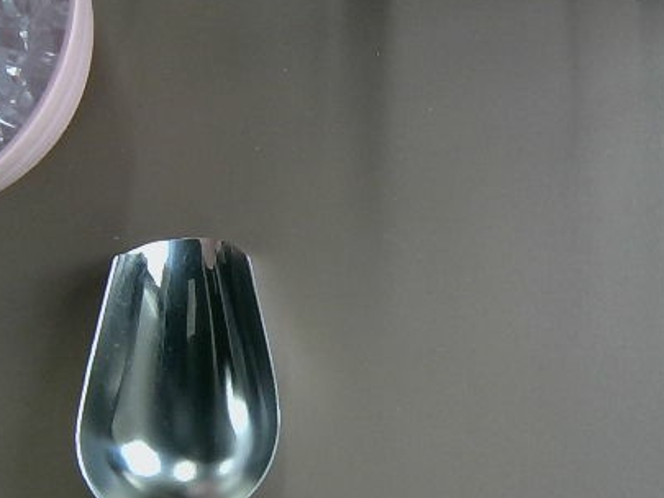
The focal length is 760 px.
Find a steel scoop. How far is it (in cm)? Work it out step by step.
Location: (179, 405)
Edge pixels: (76, 449), (262, 480)
Apparent size = sqrt((262 - 76)**2 + (480 - 449)**2) = 189 px
Physical size ~ 9.0 cm
Distance = focal length * physical size / apparent size = 760 * 9.0 / 189 = 36.2 cm
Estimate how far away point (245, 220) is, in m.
0.409
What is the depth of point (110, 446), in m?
0.369
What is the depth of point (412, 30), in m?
0.415
